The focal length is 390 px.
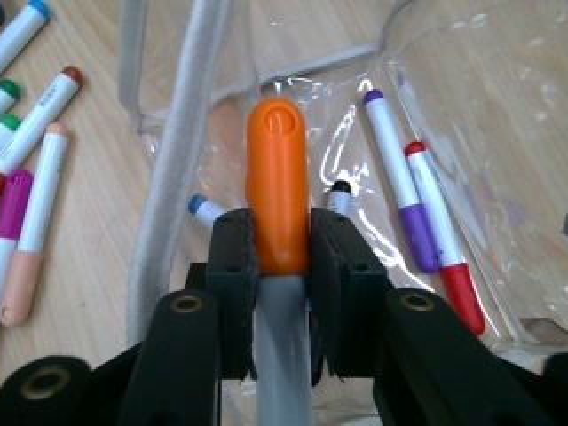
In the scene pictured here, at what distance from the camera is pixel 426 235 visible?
268 millimetres

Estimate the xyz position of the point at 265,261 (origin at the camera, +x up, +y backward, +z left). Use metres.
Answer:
(-0.014, -0.113, 0.006)

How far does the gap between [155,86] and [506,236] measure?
0.277 metres

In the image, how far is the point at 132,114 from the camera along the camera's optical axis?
225 millimetres

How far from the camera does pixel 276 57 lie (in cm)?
29.3

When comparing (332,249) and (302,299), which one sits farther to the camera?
(302,299)

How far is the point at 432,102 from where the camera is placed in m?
0.304

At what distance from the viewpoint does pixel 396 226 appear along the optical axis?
28.0cm

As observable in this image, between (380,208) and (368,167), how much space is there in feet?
0.101

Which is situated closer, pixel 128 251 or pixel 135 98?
pixel 135 98

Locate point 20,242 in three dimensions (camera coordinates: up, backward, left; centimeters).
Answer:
(-1.9, -22.8, 16.6)

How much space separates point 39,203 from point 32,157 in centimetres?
4.1

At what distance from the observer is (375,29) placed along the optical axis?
309 millimetres

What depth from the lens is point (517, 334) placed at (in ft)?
0.913

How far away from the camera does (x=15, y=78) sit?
26.2 cm

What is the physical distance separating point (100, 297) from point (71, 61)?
17.4 cm

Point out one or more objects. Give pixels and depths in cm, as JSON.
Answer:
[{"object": "pouch", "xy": [494, 107], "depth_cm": 31.1}]

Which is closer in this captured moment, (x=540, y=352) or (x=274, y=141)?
(x=274, y=141)
